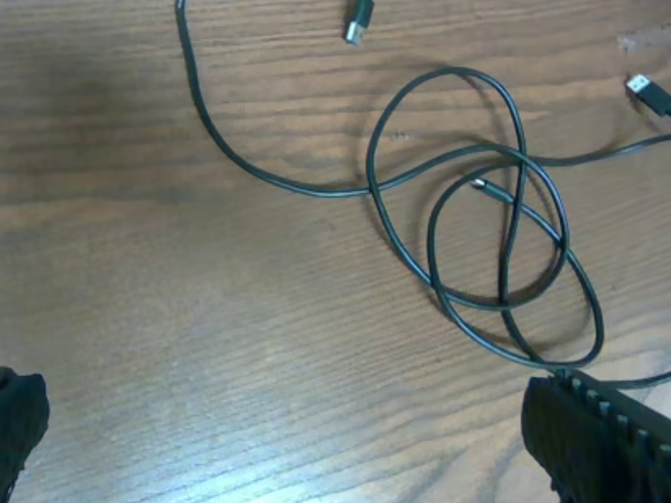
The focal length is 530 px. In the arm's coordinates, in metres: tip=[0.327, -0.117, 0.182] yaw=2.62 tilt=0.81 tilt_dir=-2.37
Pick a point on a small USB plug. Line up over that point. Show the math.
Small USB plug: at (647, 90)
Spot straight below the gripper: (181, 390)
Gap right in the image ≈ 0.343 m
Gap up in the image ≈ 0.226 m
Image right, in the arm's axes = (cos(yaw), sin(yaw)) = (cos(2.62), sin(2.62)) = (-0.867, 0.498)
Image up, in the arm's axes = (-sin(yaw), cos(yaw)) = (-0.498, -0.867)
Move = gap right × image right + gap up × image up = 0.343 × (-0.867, 0.498) + 0.226 × (-0.498, -0.867) = (-0.410, -0.025) m
New position = tip + move = (0.327, -0.117) + (-0.410, -0.025) = (-0.083, -0.142) m
Distance to move = √((-0.410)² + (-0.025)²) = 0.411 m
Lined up before moving (within 0.02 m)? 0.411 ≥ 0.02, so no
